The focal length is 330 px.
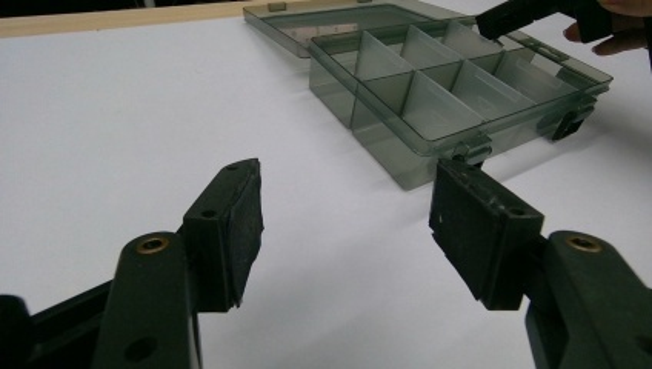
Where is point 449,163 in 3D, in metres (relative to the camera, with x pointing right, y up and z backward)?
(0.037, 0.006, -0.101)

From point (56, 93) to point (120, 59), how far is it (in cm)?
5.9

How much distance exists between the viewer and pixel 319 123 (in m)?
0.24

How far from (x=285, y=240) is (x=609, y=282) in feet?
0.44

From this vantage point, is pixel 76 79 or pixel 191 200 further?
pixel 76 79

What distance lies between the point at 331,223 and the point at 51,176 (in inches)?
6.22

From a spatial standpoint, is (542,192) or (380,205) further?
(542,192)

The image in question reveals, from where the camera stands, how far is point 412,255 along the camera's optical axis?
6.89 inches

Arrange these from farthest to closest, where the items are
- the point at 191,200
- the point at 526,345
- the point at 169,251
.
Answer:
the point at 191,200 > the point at 526,345 > the point at 169,251

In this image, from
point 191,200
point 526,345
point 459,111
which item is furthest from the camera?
point 459,111

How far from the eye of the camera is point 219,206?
74 mm

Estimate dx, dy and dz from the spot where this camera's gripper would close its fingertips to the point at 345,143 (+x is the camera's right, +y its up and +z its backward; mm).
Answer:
(9, 24, -123)

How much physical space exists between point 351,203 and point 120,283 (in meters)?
0.15

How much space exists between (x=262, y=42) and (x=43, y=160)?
20.7cm

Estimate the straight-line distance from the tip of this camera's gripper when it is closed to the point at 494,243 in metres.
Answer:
0.05

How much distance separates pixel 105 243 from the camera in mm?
160

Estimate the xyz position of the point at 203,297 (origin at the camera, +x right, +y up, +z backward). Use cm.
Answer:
(-2.7, -2.5, -7.5)

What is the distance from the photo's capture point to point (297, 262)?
0.17 metres

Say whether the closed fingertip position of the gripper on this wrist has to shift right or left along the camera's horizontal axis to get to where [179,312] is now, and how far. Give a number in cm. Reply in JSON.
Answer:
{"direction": "left", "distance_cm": 2.8}

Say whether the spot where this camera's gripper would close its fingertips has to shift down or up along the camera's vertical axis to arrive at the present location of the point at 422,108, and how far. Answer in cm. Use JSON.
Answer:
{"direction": "up", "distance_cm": 4.8}

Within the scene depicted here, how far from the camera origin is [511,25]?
0.900ft

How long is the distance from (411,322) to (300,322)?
0.165 feet

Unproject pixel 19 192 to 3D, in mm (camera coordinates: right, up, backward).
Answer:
(-161, -4, -174)

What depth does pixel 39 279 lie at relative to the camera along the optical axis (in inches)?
5.71

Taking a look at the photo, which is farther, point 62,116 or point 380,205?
point 62,116

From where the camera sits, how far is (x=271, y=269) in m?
0.16

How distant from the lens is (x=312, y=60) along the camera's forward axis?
0.25 meters
